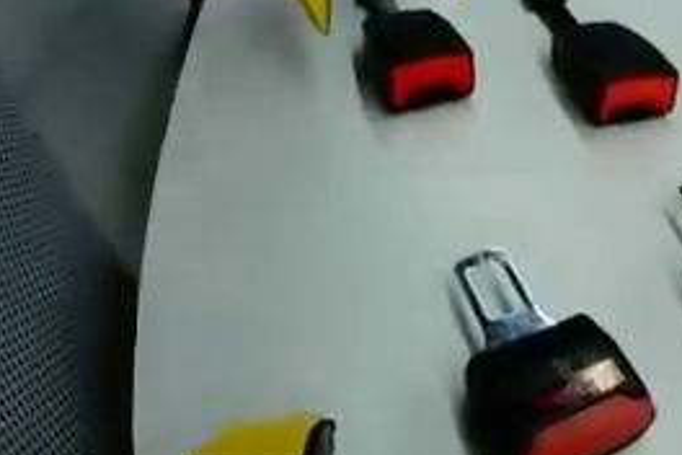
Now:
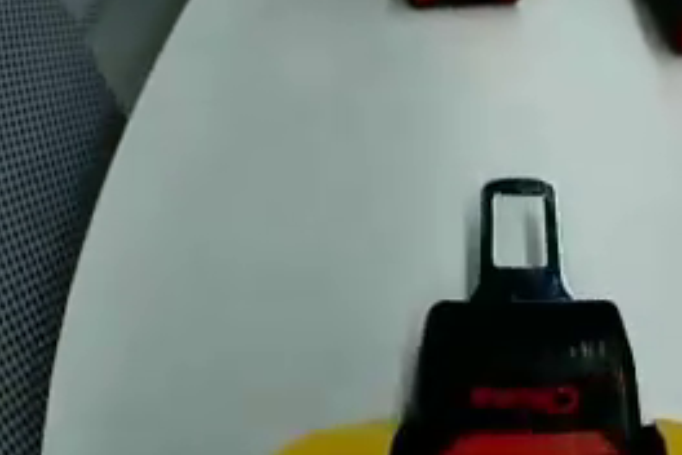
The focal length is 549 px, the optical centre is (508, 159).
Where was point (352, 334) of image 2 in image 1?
[397, 380]
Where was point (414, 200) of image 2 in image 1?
[417, 272]
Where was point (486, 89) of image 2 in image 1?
[451, 176]
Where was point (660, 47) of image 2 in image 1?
[580, 122]
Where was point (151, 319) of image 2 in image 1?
[220, 401]
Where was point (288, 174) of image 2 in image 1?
[308, 266]
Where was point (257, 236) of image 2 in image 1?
[296, 320]
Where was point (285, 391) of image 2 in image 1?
[355, 434]
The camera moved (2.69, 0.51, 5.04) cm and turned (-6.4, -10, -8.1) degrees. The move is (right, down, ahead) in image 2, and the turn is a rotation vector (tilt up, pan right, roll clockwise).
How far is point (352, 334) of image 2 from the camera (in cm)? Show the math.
Same point in image 1: (397, 380)
Lens distortion: too large to triangulate
Estimated depth: about 14.1 cm
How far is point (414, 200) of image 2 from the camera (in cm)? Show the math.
Same point in image 1: (417, 272)
Lens distortion: small
Corrected for the turn = (417, 272) rotated by (6.4, 10, 8.1) degrees = (504, 201)
Parallax in x = 504 - 414 = 90 px
Pixels from centre = 504 - 508 = -4 px
Depth = (focal length * move right - pixels from centre * move ahead) / parallax = (549 * 2.69 - (-4) * 5.04) / 90 = (1476.81 - (-20.16)) / 90 = 1496.97 / 90 = 16.6 cm
